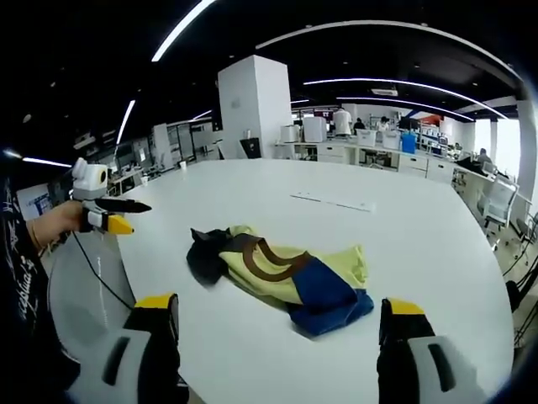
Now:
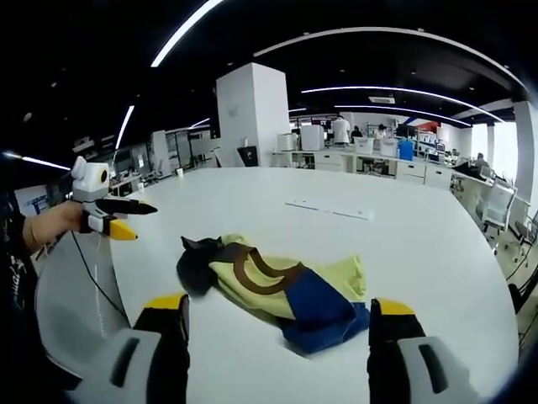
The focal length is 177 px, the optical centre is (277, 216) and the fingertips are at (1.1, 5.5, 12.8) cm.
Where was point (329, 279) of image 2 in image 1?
[333, 266]
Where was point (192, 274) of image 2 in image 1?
[202, 264]
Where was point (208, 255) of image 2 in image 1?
[218, 245]
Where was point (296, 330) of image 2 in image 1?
[302, 313]
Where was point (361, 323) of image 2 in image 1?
[362, 308]
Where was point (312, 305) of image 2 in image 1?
[318, 291]
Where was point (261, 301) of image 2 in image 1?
[270, 288]
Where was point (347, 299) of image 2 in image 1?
[350, 285]
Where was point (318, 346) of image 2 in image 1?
[322, 328]
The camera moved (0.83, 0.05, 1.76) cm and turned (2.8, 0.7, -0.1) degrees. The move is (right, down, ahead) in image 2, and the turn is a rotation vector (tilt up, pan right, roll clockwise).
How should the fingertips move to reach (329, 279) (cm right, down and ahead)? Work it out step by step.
In image 1: (333, 266)
Lens distortion: small
Corrected for the turn = (333, 266) rotated by (-2.8, -0.7, 0.1) degrees = (331, 275)
Disparity in y = 275 - 279 = -4 px, too small to triangulate
Depth ≈ 25.6 cm
Right of the camera ≈ 8.1 cm
Down from the camera ≈ 9.8 cm
Offset = (right, down, depth) - fingertips = (8.1, 9.8, 25.6) - (1.1, 5.5, 12.8) = (7.0, 4.3, 12.8) cm
Would the fingertips close on that exact spot? no
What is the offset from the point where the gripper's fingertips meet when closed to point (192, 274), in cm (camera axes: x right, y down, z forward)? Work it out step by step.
In image 1: (202, 264)
Lens distortion: too large to triangulate
Depth ≈ 29.8 cm
Right of the camera ≈ -16.2 cm
Down from the camera ≈ 11.2 cm
Offset = (right, down, depth) - fingertips = (-16.2, 11.2, 29.8) - (1.1, 5.5, 12.8) = (-17.3, 5.7, 17.0) cm
Would the fingertips close on that exact spot? no
